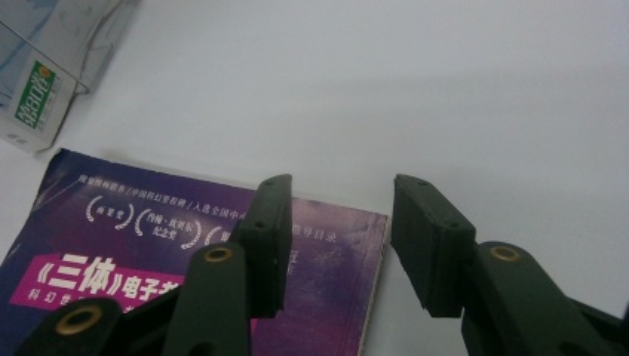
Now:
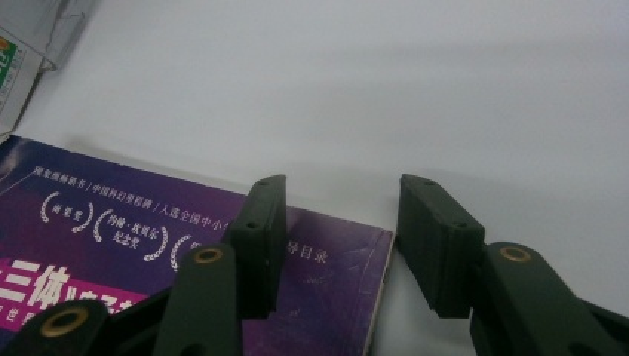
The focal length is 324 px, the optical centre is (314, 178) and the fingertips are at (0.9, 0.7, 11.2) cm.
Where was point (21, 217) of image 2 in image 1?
[69, 218]
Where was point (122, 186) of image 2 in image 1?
[158, 189]
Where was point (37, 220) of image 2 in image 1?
[84, 220]
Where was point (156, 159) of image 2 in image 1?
[184, 167]
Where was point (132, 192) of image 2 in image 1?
[168, 193]
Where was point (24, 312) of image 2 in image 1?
[76, 297]
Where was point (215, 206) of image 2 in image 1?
[242, 202]
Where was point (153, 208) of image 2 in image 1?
[187, 206]
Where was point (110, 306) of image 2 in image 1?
[154, 288]
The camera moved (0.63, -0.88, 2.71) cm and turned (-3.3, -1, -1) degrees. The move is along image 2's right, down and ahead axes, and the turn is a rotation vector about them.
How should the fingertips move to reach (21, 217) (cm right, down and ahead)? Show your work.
Same point in image 1: (69, 218)
Lens distortion: small
Without the rotation = (69, 218) rotated by (3.3, 1, 1) degrees = (78, 195)
Disparity in x = 78 - 21 = 57 px
Pixels from centre = 78 - 314 = -236 px
Depth = (focal length · move right - pixels from centre · move ahead) / disparity = (324 · 0.63 - (-236) · 2.71) / 57 = (204.12 - (-639.56)) / 57 = 843.68 / 57 = 14.8 cm
Right of the camera = (x - centre x) · depth / focal length = (21 - 314) · 14.8 / 324 = -13.4 cm
Down from the camera = (y - centre y) · depth / focal length = (217 - 178) · 14.8 / 324 = 1.8 cm
From the fingertips = (right, down, depth) - fingertips = (-13.4, 1.8, 14.8) - (0.9, 0.7, 11.2) = (-14.3, 1.1, 3.6) cm
Between the fingers? no
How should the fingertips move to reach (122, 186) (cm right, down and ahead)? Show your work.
Same point in image 1: (158, 189)
Lens distortion: small
Without the rotation = (158, 189) rotated by (3.3, 1, 1) degrees = (165, 168)
Disparity in x = 165 - 122 = 43 px
Pixels from centre = 165 - 314 = -149 px
Depth = (focal length · move right - pixels from centre · move ahead) / disparity = (324 · 0.63 - (-149) · 2.71) / 43 = (204.12 - (-403.79)) / 43 = 607.91 / 43 = 14.1 cm
Right of the camera = (x - centre x) · depth / focal length = (122 - 314) · 14.1 / 324 = -8.4 cm
Down from the camera = (y - centre y) · depth / focal length = (186 - 178) · 14.1 / 324 = 0.3 cm
From the fingertips = (right, down, depth) - fingertips = (-8.4, 0.3, 14.1) - (0.9, 0.7, 11.2) = (-9.3, -0.4, 2.9) cm
Between the fingers? no
